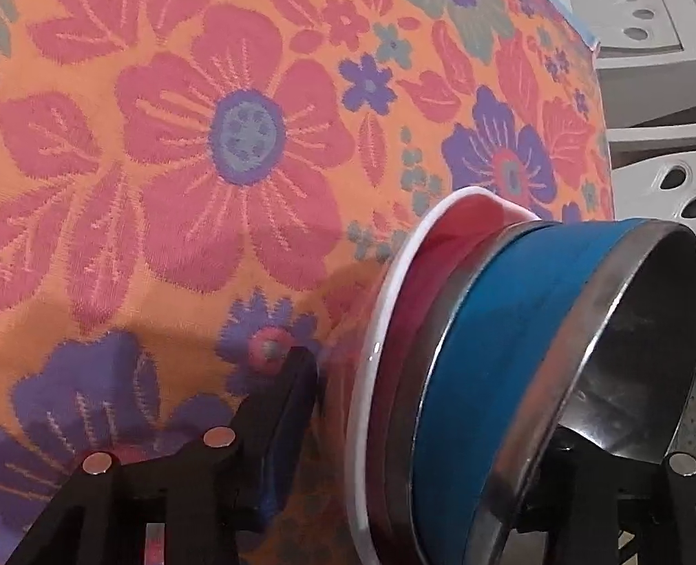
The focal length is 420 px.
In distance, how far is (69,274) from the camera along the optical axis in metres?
0.11

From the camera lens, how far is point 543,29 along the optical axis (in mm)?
302

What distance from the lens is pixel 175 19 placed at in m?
0.13

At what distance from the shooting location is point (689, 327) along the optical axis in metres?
0.11

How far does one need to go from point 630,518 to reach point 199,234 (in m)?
0.14

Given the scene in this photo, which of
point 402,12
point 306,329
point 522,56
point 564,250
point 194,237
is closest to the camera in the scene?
point 564,250

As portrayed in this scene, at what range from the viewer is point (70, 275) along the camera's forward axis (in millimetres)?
108

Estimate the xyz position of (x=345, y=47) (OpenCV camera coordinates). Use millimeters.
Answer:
(-3, -108, 174)

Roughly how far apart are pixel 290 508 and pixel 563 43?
1.420 feet

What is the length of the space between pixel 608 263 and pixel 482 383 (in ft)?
0.11

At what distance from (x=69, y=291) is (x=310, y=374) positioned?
0.08 m

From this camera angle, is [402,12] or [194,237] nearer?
[194,237]

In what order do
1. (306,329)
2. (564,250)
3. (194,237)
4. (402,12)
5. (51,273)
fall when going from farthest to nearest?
(402,12) > (306,329) > (194,237) > (51,273) > (564,250)

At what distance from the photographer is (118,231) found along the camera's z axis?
0.386ft

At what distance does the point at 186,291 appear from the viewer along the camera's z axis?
129 millimetres

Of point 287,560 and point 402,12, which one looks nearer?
point 287,560

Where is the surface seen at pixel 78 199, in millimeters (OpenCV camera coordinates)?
(-84, -23, 110)

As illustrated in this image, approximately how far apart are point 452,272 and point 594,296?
0.03 m

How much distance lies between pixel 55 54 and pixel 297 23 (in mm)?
104

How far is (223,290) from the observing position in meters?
0.14

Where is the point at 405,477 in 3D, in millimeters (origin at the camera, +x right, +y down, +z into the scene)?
(11, 41, 81)

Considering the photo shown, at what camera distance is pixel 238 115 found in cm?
14.4

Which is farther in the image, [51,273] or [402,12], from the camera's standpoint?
[402,12]
